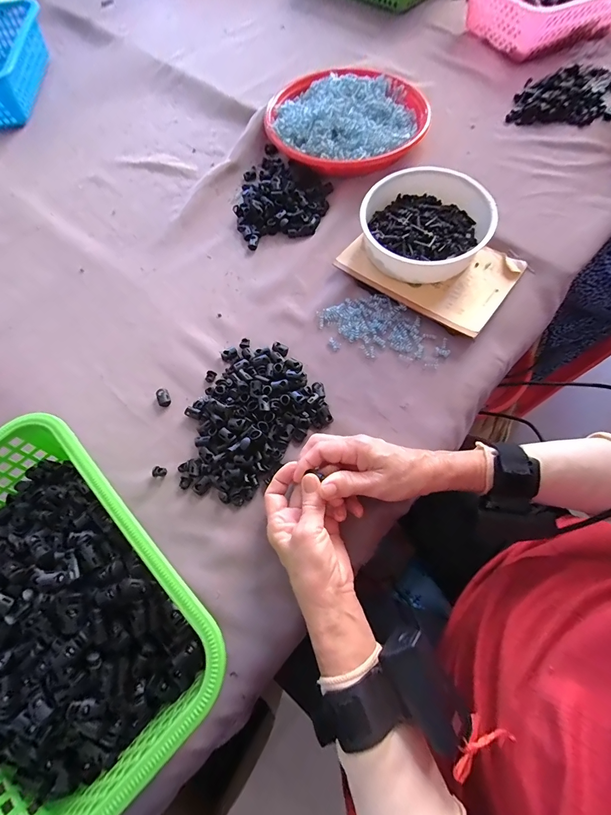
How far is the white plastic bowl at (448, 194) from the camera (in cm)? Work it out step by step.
Opposite edges: (359, 222), (498, 222)
Actual size ~ 18.3 cm
Size in the image = 498 - 359 = 139 px
Focal length ~ 350 px
Distance = focal length * actual size / size in the image = 350 * 18.3 / 139 = 46.1 cm
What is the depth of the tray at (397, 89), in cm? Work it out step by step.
Opposite edges: (263, 122), (430, 122)
Actual size ~ 26.8 cm
Size in the image = 430 - 263 = 167 px
Distance = focal length * actual size / size in the image = 350 * 26.8 / 167 = 56.2 cm
